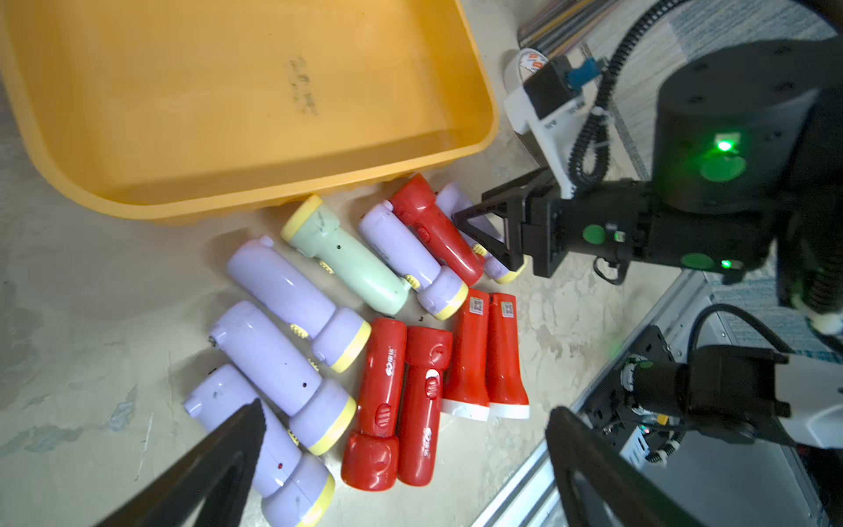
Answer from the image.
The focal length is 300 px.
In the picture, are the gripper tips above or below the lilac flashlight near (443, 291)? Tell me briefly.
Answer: The gripper tips appear below the lilac flashlight near (443, 291) in the picture.
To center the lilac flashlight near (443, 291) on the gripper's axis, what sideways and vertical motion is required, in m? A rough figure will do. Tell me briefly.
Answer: It's 0.03 m to the right and 0.06 m down.
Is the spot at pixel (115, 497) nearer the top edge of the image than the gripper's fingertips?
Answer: No.
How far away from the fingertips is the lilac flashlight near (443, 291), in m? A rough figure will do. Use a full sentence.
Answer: Right now, the lilac flashlight near (443, 291) is 0.18 m from the gripper tips.
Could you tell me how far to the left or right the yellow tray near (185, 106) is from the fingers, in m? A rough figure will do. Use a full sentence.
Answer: The left/right displacement of the yellow tray near (185, 106) relative to the tool tip is 0.19 m to the left.
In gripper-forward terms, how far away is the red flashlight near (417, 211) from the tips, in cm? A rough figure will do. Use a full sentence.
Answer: For the fingertips to be even with the red flashlight near (417, 211), the arm must advance 21 cm.
